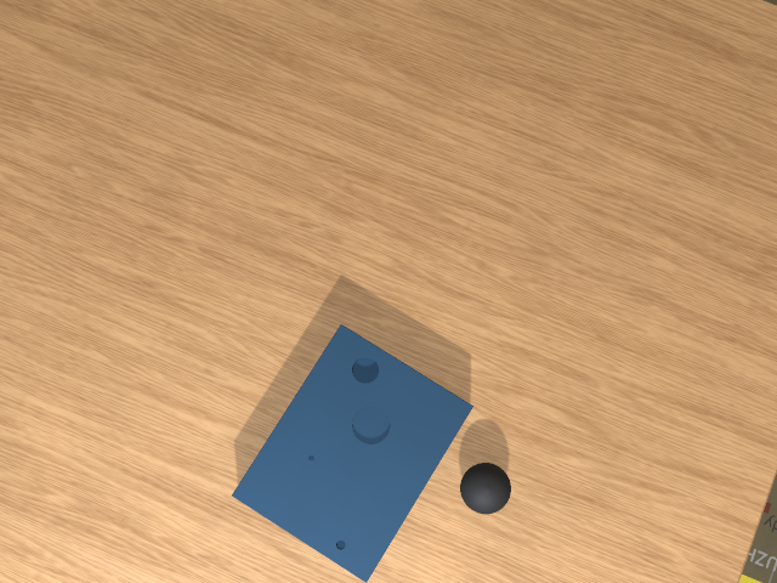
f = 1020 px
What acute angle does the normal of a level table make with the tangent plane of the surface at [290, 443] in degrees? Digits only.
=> 90
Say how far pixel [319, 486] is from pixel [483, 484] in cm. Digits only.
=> 14
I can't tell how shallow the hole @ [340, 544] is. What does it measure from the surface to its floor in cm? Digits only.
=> 1
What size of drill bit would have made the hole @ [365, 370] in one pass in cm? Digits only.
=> 2
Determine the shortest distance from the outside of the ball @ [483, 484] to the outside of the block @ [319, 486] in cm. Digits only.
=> 2
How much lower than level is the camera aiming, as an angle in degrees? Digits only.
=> 80
